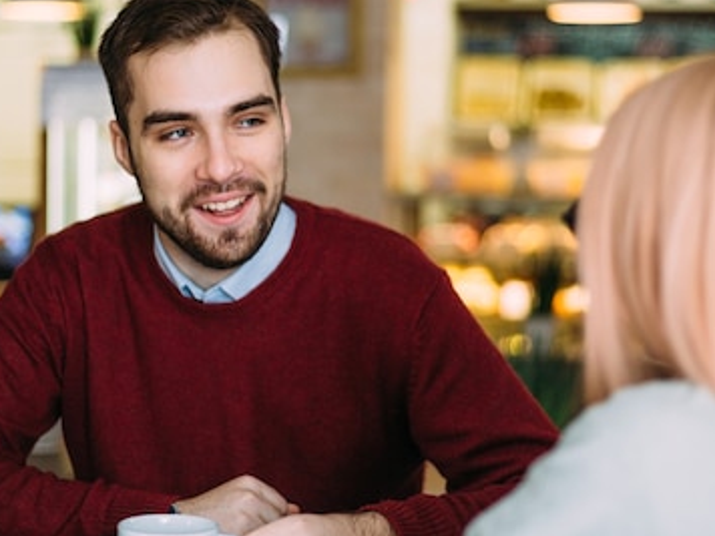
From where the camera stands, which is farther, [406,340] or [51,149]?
[51,149]

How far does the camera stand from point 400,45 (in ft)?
23.9

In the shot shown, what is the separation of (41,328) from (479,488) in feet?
2.03

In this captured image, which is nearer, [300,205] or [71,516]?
[71,516]

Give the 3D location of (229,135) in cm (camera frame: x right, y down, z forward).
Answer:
(-17, -17, 207)

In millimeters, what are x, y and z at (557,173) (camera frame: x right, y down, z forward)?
(997, -471, 7978)

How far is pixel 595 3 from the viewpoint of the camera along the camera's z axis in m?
6.36

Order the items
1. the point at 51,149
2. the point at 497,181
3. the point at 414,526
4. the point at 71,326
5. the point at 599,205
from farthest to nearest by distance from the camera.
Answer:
the point at 497,181 → the point at 51,149 → the point at 71,326 → the point at 414,526 → the point at 599,205

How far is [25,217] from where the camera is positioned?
23.4ft

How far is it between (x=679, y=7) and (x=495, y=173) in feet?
4.71

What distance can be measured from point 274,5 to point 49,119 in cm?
180

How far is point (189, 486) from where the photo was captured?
6.92ft

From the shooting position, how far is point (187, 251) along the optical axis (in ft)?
6.85

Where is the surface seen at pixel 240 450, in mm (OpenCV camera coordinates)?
(-154, 240, 2101)

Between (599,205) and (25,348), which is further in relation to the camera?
(25,348)

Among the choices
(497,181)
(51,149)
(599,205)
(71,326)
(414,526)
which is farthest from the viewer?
(497,181)

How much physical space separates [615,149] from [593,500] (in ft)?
0.88

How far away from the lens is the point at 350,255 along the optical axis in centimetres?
216

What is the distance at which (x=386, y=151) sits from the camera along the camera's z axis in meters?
6.92

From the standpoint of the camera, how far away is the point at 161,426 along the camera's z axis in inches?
82.8

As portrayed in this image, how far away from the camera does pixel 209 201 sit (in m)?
2.06

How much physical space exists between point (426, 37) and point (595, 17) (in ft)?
7.61

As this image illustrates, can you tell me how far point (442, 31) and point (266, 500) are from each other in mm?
7217
